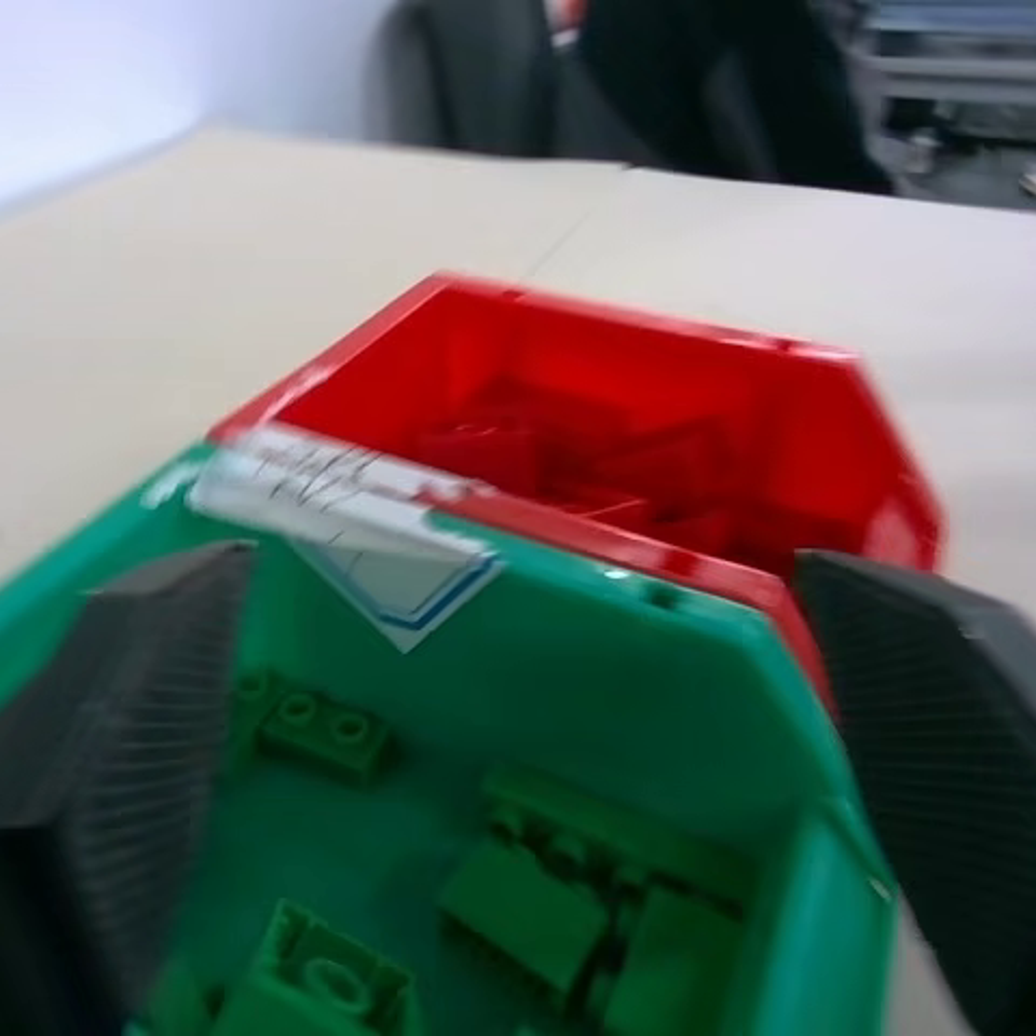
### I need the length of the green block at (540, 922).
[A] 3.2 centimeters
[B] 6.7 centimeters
[A] 3.2 centimeters

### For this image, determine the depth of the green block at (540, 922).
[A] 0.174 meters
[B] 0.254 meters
[A] 0.174 meters

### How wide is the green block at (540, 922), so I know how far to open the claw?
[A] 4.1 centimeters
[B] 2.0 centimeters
[B] 2.0 centimeters

